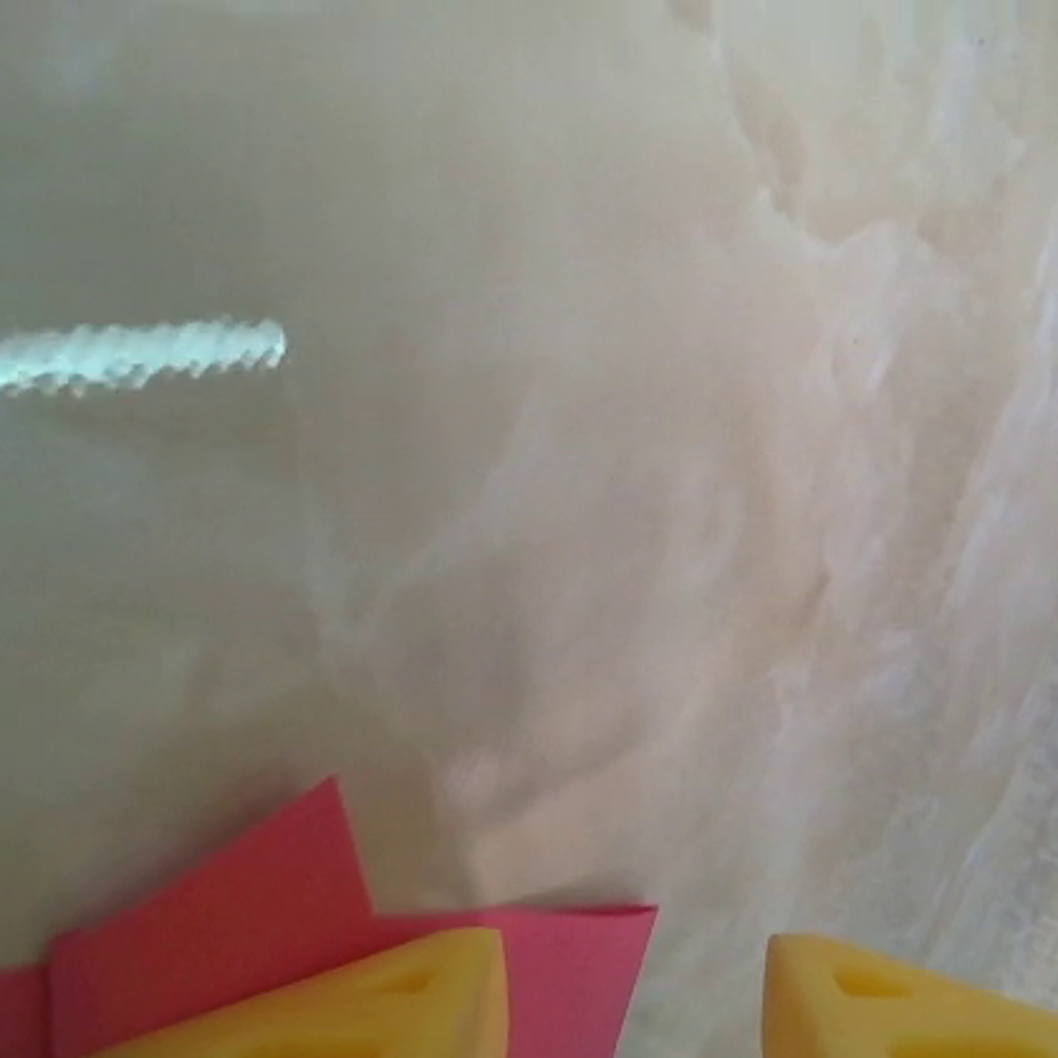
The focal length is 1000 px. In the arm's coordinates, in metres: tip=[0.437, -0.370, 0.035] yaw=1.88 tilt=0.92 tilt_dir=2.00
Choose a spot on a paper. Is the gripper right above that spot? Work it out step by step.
Paper: at (271, 910)
Spot straight below the gripper: (524, 917)
Offset right in the image ~ -0.026 m
Offset up in the image ~ 0.016 m
Image right, in the arm's axes = (cos(yaw), sin(yaw)) = (cos(1.88), sin(1.88)) = (-0.304, 0.953)
Image up, in the arm's axes = (-sin(yaw), cos(yaw)) = (-0.953, -0.304)
Move = offset right * image right + offset up * image up = -0.026 * (-0.304, 0.953) + 0.016 * (-0.953, -0.304) = (-0.007, -0.030) m
Goal = tip + move = (0.437, -0.370) + (-0.007, -0.030) = (0.430, -0.400) m
Length of the move = sqrt((-0.007)**2 + (-0.030)**2) = 0.031 m
Lined up (within 0.02 m)? 0.031 >= 0.02, so no
